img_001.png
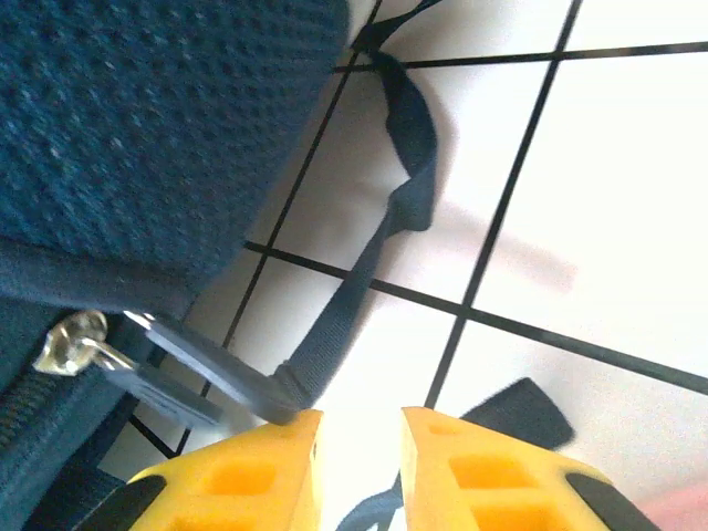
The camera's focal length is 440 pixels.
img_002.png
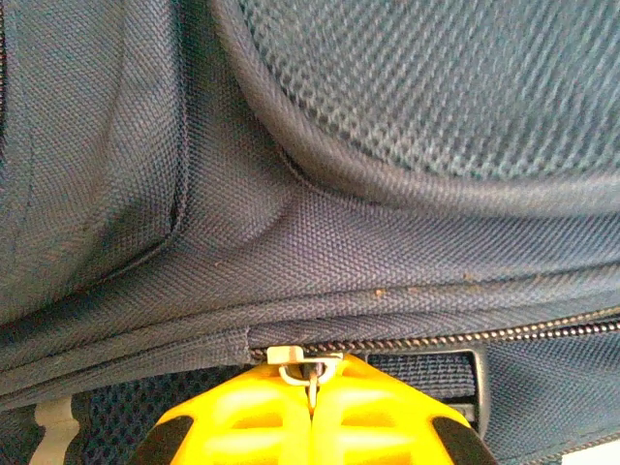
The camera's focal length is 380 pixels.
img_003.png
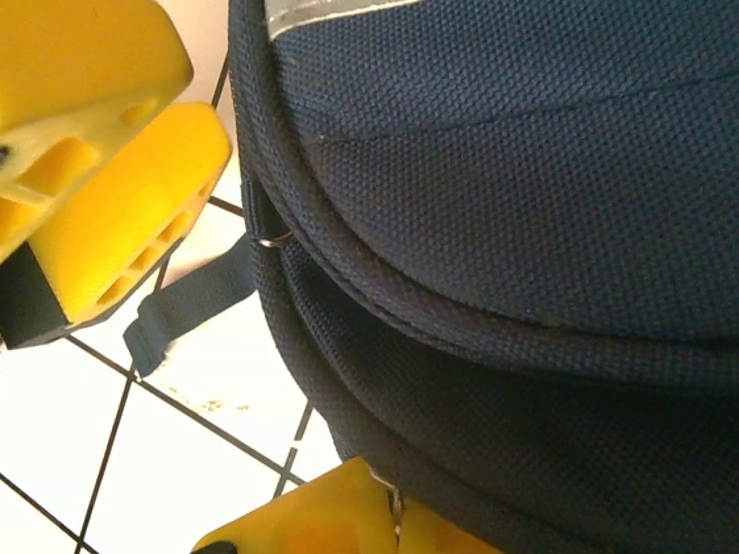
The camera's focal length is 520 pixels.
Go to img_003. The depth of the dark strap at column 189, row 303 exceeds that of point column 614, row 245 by 0.180 m.
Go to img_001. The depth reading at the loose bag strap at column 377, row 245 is 0.166 m.
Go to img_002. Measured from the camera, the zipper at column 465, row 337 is 0.078 m away.
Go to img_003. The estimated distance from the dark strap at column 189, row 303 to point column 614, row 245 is 0.217 m.
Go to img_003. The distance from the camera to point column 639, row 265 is 0.069 m.
